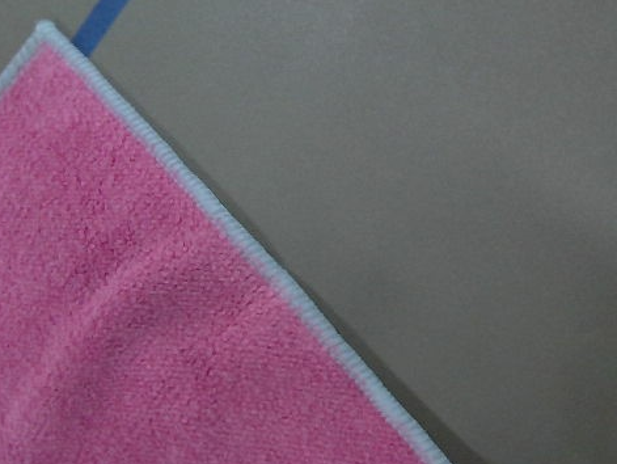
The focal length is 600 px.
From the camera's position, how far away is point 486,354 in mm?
174

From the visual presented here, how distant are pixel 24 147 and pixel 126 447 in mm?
115

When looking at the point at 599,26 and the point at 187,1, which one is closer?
the point at 599,26

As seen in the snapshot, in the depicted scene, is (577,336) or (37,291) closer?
(577,336)

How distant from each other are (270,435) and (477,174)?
104mm

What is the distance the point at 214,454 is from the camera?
0.641 feet

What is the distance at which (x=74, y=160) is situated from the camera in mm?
221

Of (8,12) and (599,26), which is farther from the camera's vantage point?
(8,12)

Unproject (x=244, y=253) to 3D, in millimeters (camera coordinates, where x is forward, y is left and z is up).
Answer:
(199, 21, -7)

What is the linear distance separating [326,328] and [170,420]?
0.06 meters

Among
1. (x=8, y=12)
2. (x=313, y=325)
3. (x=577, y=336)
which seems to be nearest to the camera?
(x=577, y=336)

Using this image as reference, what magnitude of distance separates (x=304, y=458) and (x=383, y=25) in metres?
0.14

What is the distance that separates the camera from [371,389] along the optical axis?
18.1 centimetres

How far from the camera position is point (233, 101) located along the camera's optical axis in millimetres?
205

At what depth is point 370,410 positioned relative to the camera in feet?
0.59

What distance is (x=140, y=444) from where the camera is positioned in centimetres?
20.5

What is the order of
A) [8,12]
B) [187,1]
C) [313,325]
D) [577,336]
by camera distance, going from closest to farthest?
[577,336] < [313,325] < [187,1] < [8,12]

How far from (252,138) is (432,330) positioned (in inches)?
3.37

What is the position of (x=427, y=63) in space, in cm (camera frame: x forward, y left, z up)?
(18.6, -3.7, 5.2)

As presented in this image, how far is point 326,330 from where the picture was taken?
0.615 ft

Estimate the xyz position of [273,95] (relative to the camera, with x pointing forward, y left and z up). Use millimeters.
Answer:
(201, 11, 45)

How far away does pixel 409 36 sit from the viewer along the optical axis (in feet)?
0.62

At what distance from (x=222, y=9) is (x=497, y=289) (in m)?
0.13
